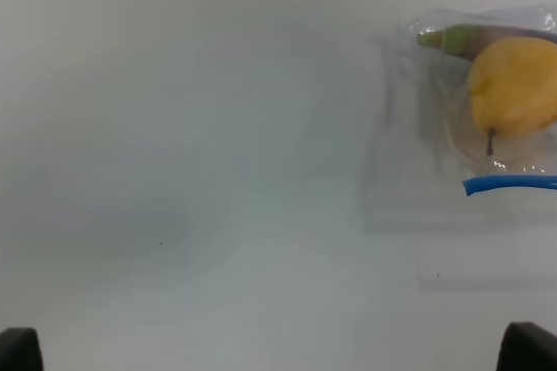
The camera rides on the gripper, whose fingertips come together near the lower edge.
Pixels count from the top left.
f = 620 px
In the left-right direction, how far is the pear at column 520, row 85 from the fingers? Reply in plain English.
That's 190 millimeters right.
How far ahead of the fingertips is the pear at column 520, row 85, measured along the gripper's pointing direction? Reply in plain English.
Still 353 millimeters.
